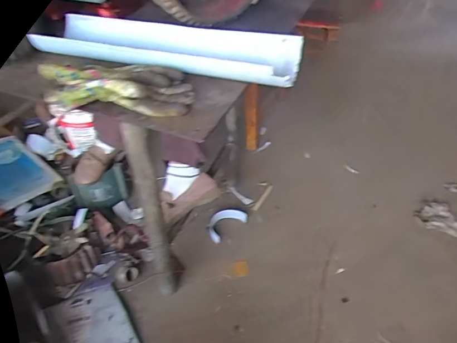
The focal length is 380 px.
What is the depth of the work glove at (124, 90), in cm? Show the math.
Opposite edges: (45, 97), (193, 100)
True size ≈ 23.8 cm
Size in pixels = √((193 - 45)² + (100 - 97)²) = 148 px
Distance from the camera = focal length × true size / size in pixels = 380 × 23.8 / 148 = 61.1 cm
